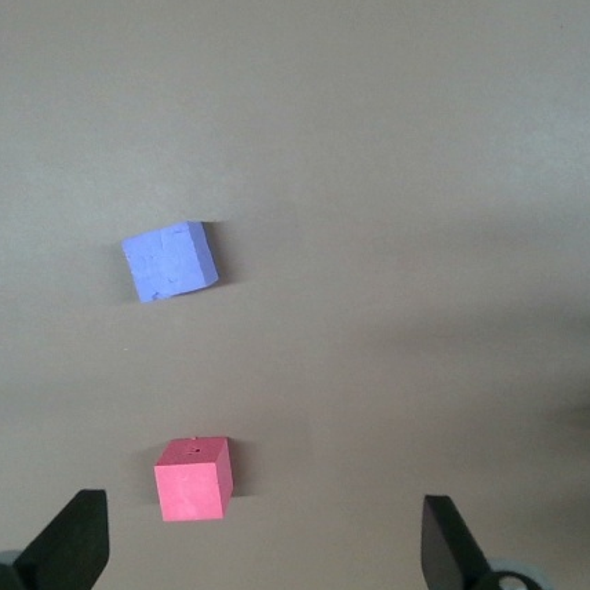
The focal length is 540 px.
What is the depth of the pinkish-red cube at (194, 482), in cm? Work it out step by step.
True size ≈ 8.0 cm
Opposite edges: (192, 439), (196, 520)
Size in pixels = √((196 - 192)² + (520 - 439)²) = 81 px
Depth = focal length · true size / size in pixels = 540 · 8.0 / 81 = 53.3 cm
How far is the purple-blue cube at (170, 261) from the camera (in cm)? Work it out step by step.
True size ≈ 5.8 cm
Opposite edges: (161, 229), (180, 293)
Size in pixels = √((180 - 161)² + (293 - 229)²) = 67 px
Depth = focal length · true size / size in pixels = 540 · 5.8 / 67 = 46.7 cm
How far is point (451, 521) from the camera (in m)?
0.132
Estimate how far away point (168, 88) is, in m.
0.493
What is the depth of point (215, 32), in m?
0.482
